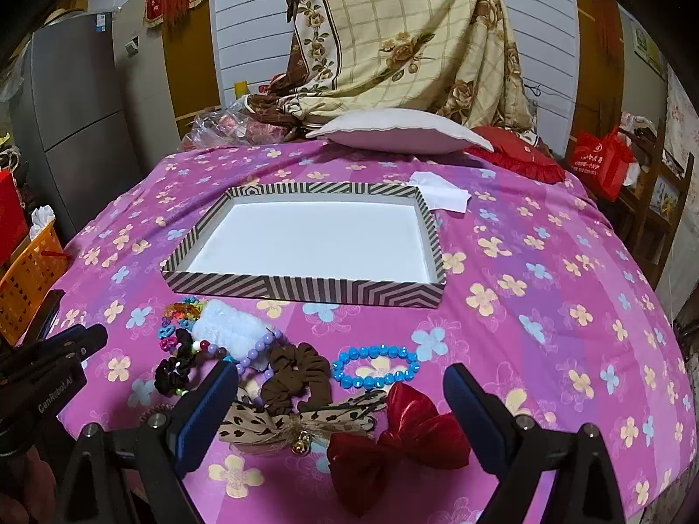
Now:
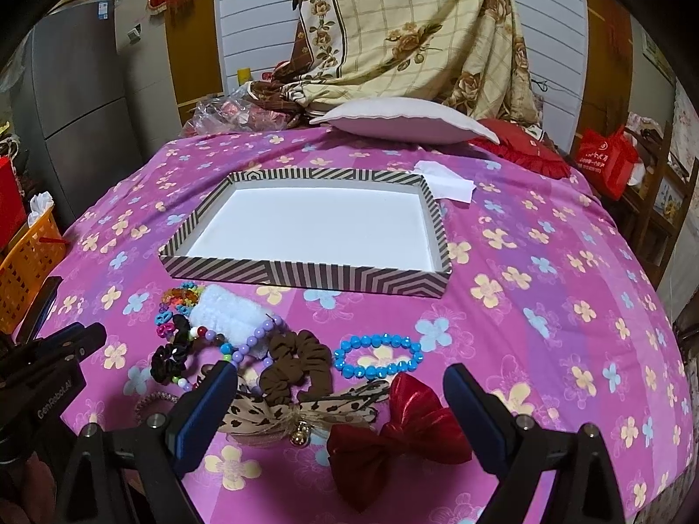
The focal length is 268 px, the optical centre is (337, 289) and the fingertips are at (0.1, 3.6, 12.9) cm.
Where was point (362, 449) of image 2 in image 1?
[361, 456]
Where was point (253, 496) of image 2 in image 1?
[255, 503]
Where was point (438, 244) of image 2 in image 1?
[434, 256]
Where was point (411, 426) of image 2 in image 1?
[409, 433]
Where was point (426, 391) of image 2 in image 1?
[423, 399]
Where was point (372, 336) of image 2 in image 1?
[370, 348]
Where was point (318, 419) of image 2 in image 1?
[318, 428]
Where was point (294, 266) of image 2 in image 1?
[292, 280]
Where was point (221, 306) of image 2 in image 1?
[222, 321]
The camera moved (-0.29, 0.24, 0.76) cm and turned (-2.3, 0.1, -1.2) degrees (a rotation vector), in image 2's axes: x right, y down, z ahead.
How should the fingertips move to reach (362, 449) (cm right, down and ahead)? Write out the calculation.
Same point in image 1: (361, 456)
Lens distortion: too large to triangulate
Depth by eye: about 15.6 cm
Right of the camera: about 1.6 cm
Down from the camera: about 10.7 cm
From the fingertips = (right, down, depth) - fingertips = (1.6, 10.7, 15.6) - (0.1, 3.6, 12.9) = (1.5, 7.1, 2.7) cm
Between the fingers? no
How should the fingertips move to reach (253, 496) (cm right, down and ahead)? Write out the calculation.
Same point in image 1: (255, 503)
Lens distortion: too large to triangulate
Depth by eye: about 14.5 cm
Right of the camera: about -6.2 cm
Down from the camera: about 15.1 cm
From the fingertips = (right, down, depth) - fingertips = (-6.2, 15.1, 14.5) - (0.1, 3.6, 12.9) = (-6.3, 11.5, 1.6) cm
Between the fingers? no
